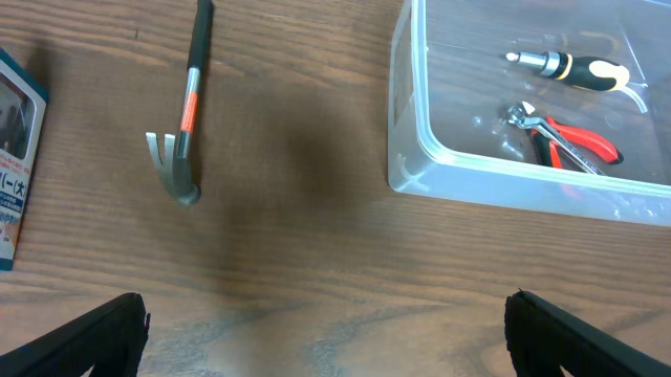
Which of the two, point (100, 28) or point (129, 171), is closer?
point (129, 171)

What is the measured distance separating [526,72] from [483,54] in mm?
49

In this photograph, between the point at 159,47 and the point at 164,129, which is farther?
the point at 159,47

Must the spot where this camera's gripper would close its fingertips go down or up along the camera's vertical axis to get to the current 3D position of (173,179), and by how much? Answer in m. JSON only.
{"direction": "up", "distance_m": 0.040}

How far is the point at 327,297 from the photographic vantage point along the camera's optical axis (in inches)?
9.70

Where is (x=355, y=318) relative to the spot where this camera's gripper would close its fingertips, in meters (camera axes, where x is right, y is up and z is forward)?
(0.014, -0.060, 0.150)

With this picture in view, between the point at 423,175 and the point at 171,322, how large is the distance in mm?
193

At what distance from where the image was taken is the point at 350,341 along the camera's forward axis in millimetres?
240

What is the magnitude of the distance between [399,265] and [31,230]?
0.258m

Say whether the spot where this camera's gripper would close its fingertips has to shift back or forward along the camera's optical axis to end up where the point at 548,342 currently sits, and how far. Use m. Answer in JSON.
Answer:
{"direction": "back", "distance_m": 0.026}

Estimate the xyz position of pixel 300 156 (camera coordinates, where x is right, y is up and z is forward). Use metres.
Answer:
(-0.030, 0.026, 0.277)

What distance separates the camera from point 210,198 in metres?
0.254

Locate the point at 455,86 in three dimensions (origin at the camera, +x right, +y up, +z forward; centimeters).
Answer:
(11.3, 9.8, 32.5)

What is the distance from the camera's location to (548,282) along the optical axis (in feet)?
0.916

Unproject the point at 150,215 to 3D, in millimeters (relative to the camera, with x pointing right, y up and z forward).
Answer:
(-134, -19, 243)

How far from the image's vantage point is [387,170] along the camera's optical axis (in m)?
0.286

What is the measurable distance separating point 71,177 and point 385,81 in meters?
0.262

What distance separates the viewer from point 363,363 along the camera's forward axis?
9.31 inches

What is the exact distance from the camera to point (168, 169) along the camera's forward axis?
217mm

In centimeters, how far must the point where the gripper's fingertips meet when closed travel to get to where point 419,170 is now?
14.1

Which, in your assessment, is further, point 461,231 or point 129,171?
point 461,231

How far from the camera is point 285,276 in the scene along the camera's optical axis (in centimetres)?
24.6

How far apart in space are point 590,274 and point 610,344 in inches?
11.19

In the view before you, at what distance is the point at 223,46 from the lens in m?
0.297

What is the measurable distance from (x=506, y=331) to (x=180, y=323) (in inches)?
8.27
